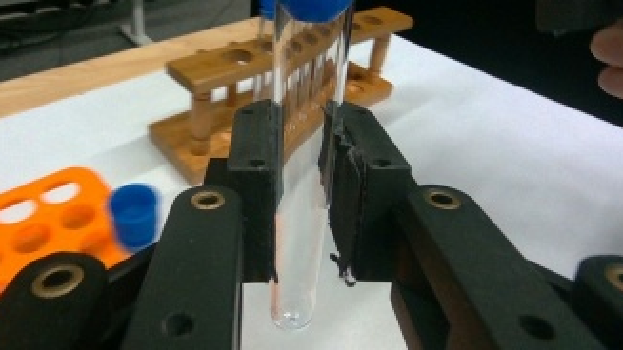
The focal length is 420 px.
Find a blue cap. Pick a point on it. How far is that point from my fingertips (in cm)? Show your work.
Where the fingertips would meet: pixel (296, 149), depth ≈ 11.4 cm
Blue cap: pixel (134, 200), depth ≈ 13.1 cm
Ahead = object depth − fingertip depth = 13.1 − 11.4 = 1.7 cm
Right of the fingertips ≈ -5.0 cm
Down from the fingertips ≈ 1.7 cm
Straight-line distance = √(ahead² + right² + down²) = √(1.7² + (-5.0)² + 1.7²) = 5.5 cm
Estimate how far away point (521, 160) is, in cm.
36.0
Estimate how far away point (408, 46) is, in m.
0.544
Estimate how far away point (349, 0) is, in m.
0.063
